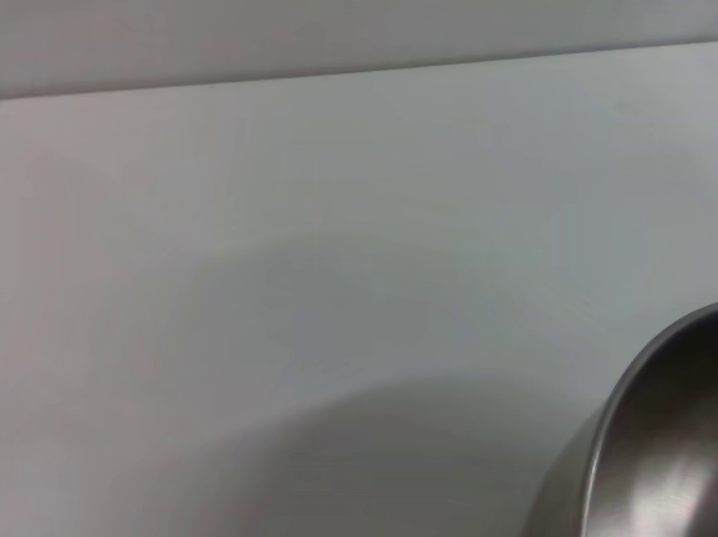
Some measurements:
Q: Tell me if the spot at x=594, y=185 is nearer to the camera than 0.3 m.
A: no
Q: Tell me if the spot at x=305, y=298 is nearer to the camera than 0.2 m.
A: no
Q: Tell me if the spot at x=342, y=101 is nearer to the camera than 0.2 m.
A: no
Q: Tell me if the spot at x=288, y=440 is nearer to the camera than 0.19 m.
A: no
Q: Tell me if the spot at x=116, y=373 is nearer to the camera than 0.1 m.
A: no
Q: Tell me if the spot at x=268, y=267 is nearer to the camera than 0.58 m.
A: yes
